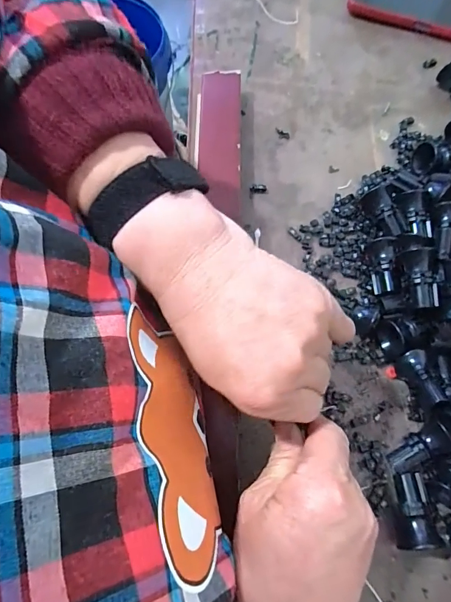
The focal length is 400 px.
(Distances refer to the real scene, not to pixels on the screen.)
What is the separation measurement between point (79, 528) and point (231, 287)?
4.58 inches

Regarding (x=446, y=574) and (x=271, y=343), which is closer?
(x=271, y=343)

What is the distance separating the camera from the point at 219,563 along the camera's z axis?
0.186m

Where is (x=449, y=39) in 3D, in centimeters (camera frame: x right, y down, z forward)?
(26.0, -30.3, 44.7)

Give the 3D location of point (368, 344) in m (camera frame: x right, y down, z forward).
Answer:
(0.117, 0.035, 0.321)

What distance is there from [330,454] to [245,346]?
2.92 inches

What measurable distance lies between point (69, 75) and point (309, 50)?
34.6 centimetres

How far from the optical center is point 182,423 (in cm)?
20.5

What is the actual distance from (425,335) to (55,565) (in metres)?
0.281

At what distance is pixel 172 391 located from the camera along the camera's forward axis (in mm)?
206

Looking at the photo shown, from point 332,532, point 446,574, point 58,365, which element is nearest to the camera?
point 58,365

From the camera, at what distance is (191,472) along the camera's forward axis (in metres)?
0.196

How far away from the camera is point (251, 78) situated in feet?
1.378

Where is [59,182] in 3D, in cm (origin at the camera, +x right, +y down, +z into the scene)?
(-8.2, -5.8, 19.9)

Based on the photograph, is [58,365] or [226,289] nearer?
[58,365]

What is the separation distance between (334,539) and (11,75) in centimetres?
26.3

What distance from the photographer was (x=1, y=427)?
13.3 cm

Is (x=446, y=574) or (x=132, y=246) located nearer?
(x=132, y=246)

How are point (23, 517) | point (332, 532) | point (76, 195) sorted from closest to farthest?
1. point (23, 517)
2. point (332, 532)
3. point (76, 195)

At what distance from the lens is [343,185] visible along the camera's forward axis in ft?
1.241

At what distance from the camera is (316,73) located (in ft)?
1.394

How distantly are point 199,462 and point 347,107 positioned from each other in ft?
1.260

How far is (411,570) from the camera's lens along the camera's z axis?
0.886 ft
